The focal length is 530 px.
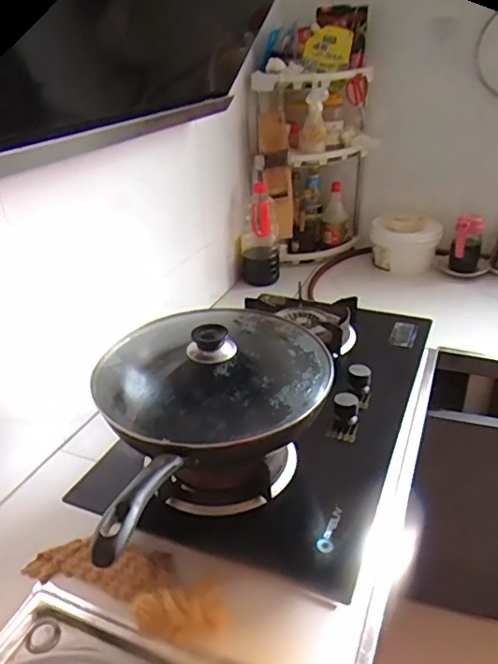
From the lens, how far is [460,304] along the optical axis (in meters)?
1.484

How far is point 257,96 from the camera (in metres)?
1.361

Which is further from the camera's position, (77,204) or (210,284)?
(210,284)

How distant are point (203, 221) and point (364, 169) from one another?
0.595m

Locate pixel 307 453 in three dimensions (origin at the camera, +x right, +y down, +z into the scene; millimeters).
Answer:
(94, 194, 852)

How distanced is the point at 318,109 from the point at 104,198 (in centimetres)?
60.6

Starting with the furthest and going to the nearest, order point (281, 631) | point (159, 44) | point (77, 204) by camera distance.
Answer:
1. point (159, 44)
2. point (77, 204)
3. point (281, 631)

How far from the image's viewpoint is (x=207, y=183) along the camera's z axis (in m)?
1.271

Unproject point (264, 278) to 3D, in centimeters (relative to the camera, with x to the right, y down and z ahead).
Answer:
(4.4, -15.5, 153.2)

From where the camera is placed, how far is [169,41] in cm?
149.3

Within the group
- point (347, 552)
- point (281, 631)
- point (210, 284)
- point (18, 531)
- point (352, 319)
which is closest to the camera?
point (281, 631)

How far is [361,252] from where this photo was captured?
1665 mm

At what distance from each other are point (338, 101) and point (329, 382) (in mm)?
1024

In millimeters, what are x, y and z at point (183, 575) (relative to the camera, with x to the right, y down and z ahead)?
(-90, 339, 740)

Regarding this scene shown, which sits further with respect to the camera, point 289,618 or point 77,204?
point 77,204

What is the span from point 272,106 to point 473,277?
742 mm

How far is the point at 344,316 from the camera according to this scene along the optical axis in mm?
1091

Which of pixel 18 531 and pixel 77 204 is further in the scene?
pixel 77 204

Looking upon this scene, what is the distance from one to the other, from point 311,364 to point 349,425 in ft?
0.636

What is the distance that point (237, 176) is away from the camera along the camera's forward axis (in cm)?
141.3

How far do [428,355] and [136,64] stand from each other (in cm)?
117.6

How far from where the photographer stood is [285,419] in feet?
2.028

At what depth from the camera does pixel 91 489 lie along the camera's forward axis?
763 mm
